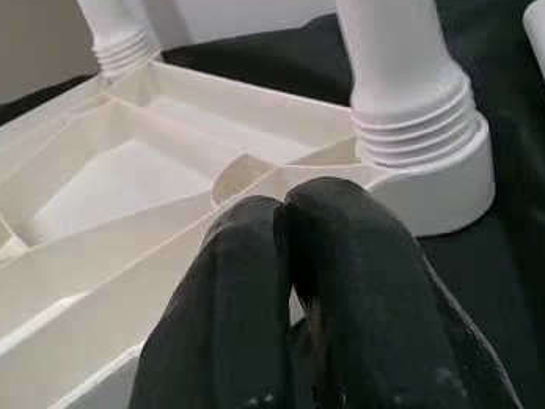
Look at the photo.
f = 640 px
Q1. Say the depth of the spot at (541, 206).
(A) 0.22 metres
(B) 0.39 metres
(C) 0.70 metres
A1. (A)

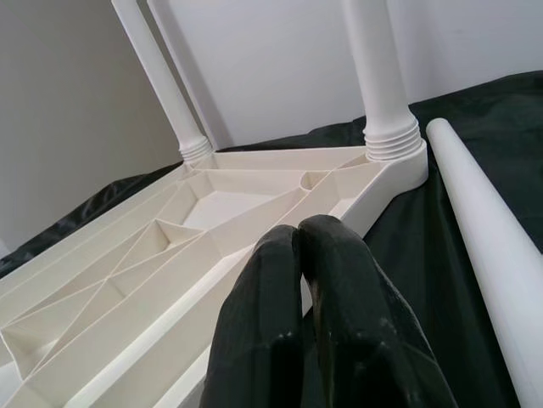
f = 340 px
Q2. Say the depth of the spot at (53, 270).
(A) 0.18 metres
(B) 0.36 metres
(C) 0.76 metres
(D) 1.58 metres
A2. (B)

